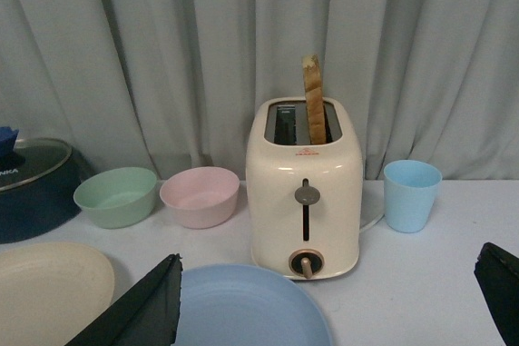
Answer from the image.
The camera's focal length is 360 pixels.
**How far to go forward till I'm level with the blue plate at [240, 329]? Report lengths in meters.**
Looks like 0.170 metres.

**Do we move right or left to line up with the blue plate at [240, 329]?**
Left.

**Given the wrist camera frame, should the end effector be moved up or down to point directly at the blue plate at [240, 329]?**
Move the hand down.

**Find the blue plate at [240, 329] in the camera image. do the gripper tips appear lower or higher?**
The gripper tips are higher in the camera image.

